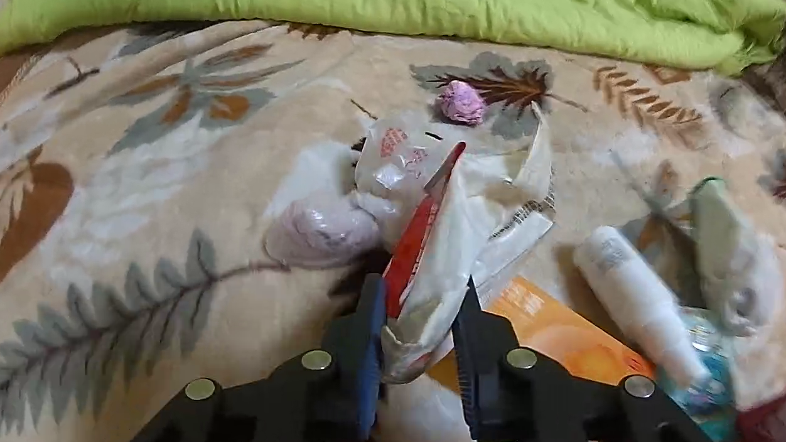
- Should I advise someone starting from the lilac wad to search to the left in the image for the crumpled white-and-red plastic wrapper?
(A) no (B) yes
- A
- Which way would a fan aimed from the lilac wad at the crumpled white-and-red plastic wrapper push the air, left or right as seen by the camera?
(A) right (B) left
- A
